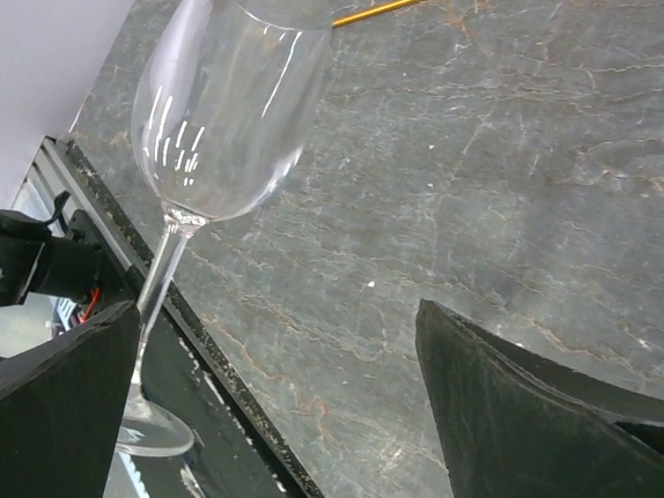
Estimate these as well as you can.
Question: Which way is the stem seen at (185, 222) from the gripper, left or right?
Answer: Relative to the end effector, the stem seen at (185, 222) falls on the left.

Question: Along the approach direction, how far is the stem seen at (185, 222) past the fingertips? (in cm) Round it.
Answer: Moving straight along its axis, the tool tip reaches the level of the stem seen at (185, 222) after 5 centimetres.

